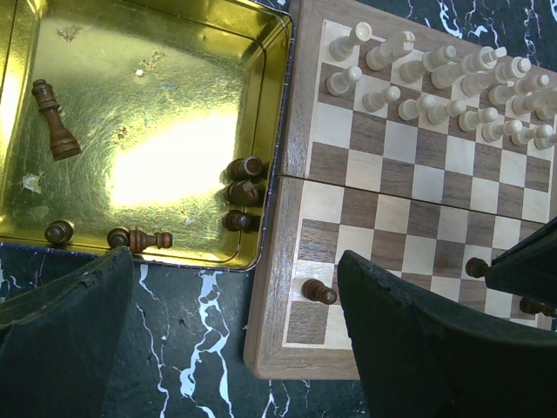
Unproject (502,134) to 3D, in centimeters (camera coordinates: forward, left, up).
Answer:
(33.0, -18.4, 6.1)

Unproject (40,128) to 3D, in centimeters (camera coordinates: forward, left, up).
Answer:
(22.6, 15.2, 5.2)

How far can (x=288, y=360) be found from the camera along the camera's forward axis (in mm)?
268

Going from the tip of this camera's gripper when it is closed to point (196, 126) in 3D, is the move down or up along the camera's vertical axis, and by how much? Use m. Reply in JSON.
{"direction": "up", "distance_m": 0.078}

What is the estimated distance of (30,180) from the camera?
0.732 feet

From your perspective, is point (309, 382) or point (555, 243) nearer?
point (555, 243)

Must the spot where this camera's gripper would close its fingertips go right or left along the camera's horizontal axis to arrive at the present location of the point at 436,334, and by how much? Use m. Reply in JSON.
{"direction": "right", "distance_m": 0.049}

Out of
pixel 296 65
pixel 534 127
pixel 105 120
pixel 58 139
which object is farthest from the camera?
pixel 534 127

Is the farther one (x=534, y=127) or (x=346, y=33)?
(x=534, y=127)

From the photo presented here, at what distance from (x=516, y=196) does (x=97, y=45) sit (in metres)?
0.364

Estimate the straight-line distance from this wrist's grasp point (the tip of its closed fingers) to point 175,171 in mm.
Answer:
132

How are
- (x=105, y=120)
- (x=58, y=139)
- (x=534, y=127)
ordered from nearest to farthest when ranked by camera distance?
(x=58, y=139), (x=105, y=120), (x=534, y=127)

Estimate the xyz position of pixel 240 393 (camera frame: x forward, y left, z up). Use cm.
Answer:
(28.0, 2.9, -13.9)

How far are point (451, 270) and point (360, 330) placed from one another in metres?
0.233

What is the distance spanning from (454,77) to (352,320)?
0.251m

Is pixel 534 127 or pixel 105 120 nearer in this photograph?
pixel 105 120

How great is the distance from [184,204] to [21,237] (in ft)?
0.345

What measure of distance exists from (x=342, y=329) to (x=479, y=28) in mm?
312

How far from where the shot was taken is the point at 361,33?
262 millimetres

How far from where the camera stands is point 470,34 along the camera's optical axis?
37.2cm

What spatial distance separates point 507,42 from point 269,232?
316 mm

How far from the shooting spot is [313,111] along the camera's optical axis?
0.911 ft

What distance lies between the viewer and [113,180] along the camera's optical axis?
0.798 ft

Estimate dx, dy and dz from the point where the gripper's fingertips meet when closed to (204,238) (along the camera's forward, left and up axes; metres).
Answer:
(0.118, 0.035, -0.002)

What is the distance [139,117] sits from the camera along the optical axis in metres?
0.250

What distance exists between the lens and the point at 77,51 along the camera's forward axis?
0.771 feet

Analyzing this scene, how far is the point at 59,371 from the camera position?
0.083 m
